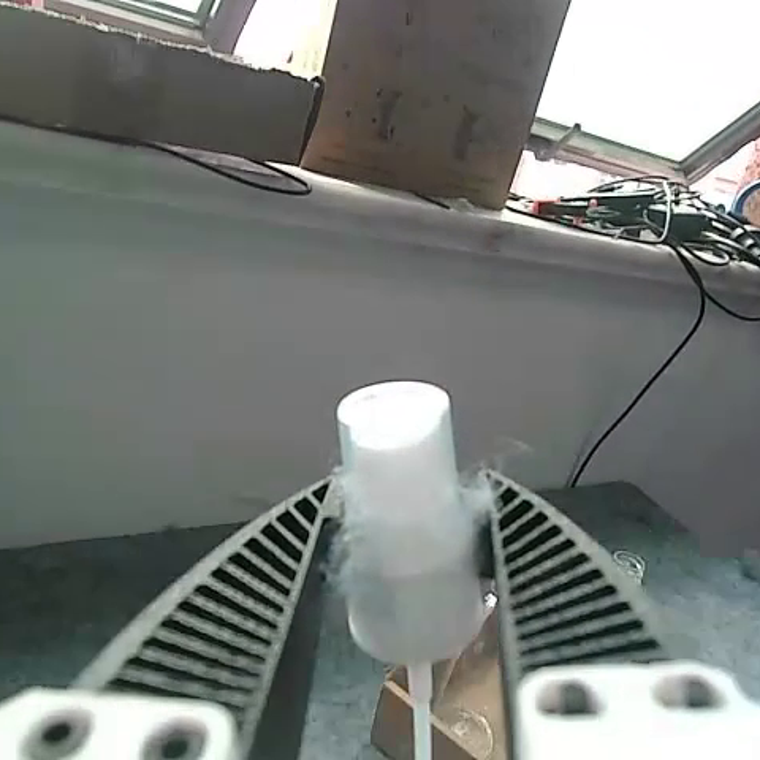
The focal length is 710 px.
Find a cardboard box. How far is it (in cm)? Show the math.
Position in the image: (24, 64)
Opposite edges: (105, 134), (127, 32)
Size in the image = √((127 - 105)² + (134 - 32)²) = 104 px
True size ≈ 4.9 cm
Depth = focal length · true size / size in the image = 710 · 4.9 / 104 = 33.5 cm
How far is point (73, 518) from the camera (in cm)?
46.7
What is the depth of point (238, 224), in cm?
43.8
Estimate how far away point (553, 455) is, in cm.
71.3
